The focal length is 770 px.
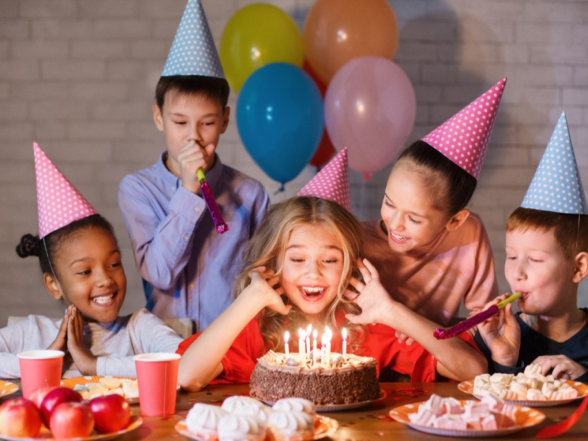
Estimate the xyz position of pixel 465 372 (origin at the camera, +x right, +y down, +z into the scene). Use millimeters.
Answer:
(424, 377, 1916)

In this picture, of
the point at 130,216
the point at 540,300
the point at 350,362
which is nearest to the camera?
the point at 350,362

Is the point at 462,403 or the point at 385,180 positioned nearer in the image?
the point at 462,403

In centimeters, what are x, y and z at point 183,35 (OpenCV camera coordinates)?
(-36, -60, 250)

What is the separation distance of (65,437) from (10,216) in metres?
2.81

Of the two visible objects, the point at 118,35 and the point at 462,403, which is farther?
the point at 118,35

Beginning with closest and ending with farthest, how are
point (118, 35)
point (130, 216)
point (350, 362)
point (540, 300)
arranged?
point (350, 362) < point (540, 300) < point (130, 216) < point (118, 35)

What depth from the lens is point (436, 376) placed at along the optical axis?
2012 millimetres

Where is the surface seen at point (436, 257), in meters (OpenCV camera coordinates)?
(0.42, 0.11, 2.29)

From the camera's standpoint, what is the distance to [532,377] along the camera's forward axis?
168cm

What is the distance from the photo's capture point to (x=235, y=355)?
1970 millimetres

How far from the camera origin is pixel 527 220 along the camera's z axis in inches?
81.2

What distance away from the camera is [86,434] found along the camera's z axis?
4.24 ft

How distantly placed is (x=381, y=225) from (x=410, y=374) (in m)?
0.48

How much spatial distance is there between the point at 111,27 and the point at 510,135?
2.05 metres

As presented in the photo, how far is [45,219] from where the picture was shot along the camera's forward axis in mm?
2178

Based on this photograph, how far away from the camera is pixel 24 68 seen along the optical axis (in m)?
3.84

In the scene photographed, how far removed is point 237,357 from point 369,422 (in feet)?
1.87

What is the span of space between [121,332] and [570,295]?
1.27 meters

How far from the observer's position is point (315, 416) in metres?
1.42

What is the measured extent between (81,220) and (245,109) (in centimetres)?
95

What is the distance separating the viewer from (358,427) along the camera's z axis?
4.75 ft

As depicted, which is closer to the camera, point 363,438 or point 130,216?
point 363,438
